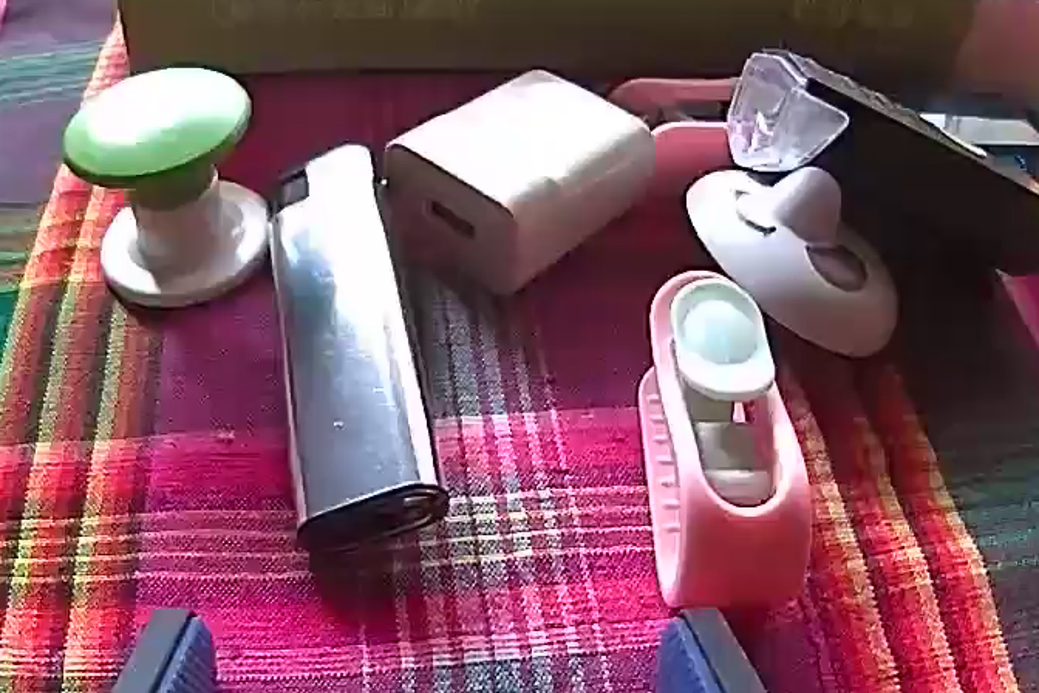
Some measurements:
(1) If a bug swapped left and right in a detector, which object would it wrongly call the right one, the white charger cube located at (514, 175) or the pink clip located at (729, 491)?
(A) the white charger cube
(B) the pink clip
Solution: A
(2) Which side of the silver lighter located at (359, 441) is the inner side, facing the pink clip located at (729, 491), in the image, left or right?
(A) right
(B) left
Solution: A
(3) If your eyes travel down the frame, which of the white charger cube located at (514, 175) or the pink clip located at (729, 491) is the final one they meet?
(A) the pink clip
(B) the white charger cube
Solution: A
